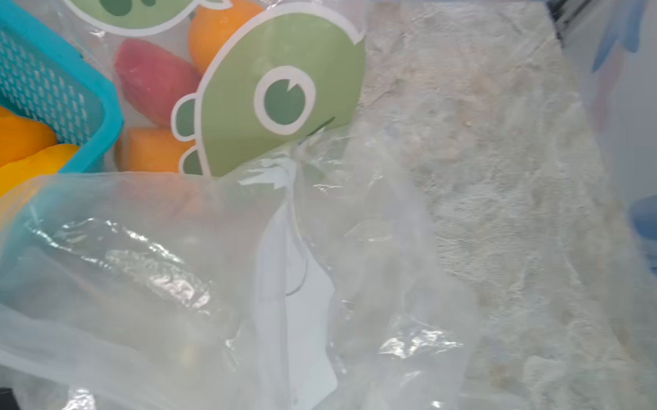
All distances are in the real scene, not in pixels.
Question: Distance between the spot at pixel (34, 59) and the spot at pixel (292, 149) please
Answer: Approximately 0.212 m.

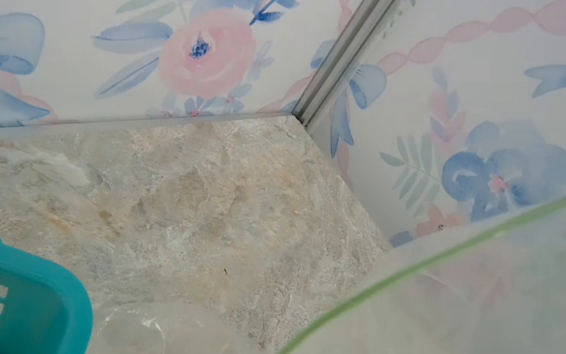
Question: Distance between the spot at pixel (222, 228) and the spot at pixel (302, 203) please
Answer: Approximately 0.138 m.

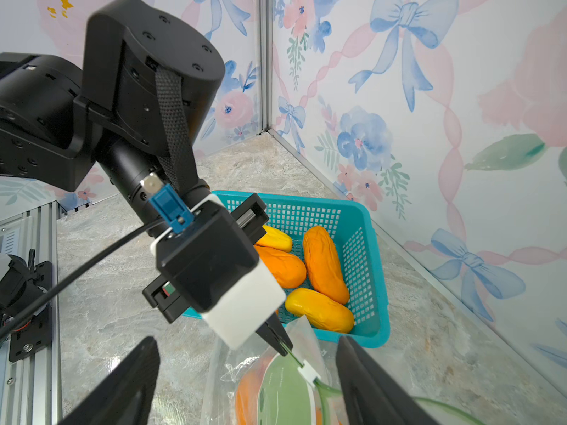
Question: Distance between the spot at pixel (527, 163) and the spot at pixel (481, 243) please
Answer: Approximately 0.146 m.

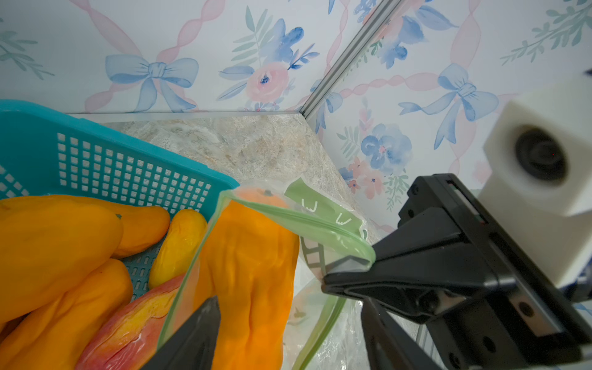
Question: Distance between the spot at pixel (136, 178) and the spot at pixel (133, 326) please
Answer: Approximately 0.169 m.

